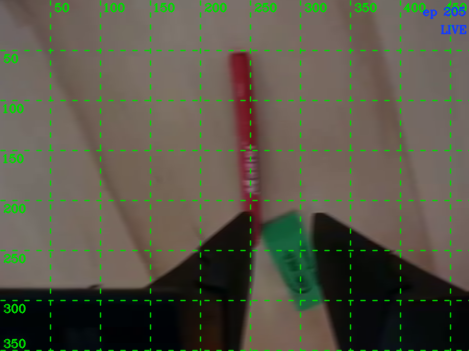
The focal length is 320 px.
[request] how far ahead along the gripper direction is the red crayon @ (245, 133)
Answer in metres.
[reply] Looks like 0.046 metres.
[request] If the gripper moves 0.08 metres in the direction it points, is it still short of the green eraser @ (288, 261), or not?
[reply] no
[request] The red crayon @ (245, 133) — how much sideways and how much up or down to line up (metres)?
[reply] Move 0.017 metres left and 0.023 metres up.
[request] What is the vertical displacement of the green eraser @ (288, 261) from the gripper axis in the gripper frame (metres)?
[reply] Should be 0.041 metres down.
